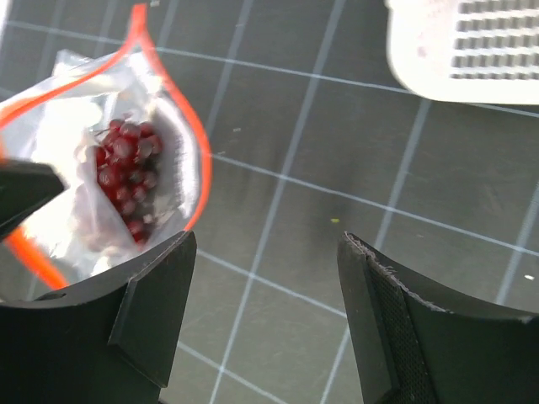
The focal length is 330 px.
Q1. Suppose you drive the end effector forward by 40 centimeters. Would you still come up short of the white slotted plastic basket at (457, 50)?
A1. No

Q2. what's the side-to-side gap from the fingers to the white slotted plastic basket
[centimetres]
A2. 16.5 centimeters right

